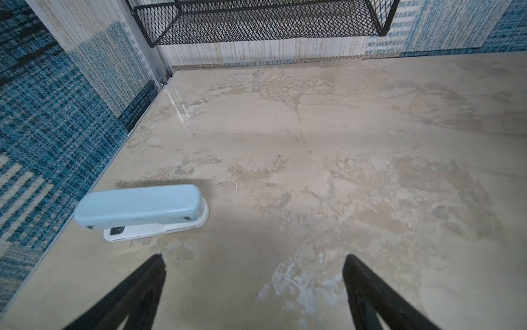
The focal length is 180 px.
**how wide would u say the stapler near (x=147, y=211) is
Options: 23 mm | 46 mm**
46 mm

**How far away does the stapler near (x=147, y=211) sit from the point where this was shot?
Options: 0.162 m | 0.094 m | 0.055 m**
0.162 m

